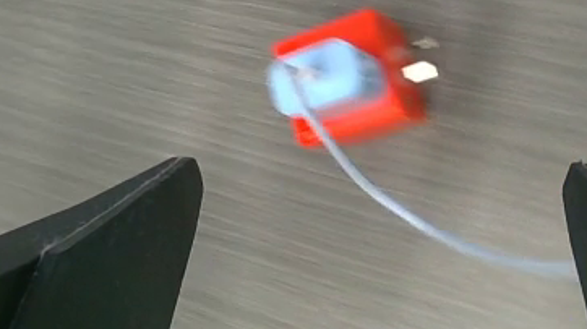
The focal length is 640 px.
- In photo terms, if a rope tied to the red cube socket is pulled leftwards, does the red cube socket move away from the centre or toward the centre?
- toward the centre
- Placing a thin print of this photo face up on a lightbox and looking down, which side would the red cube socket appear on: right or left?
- right
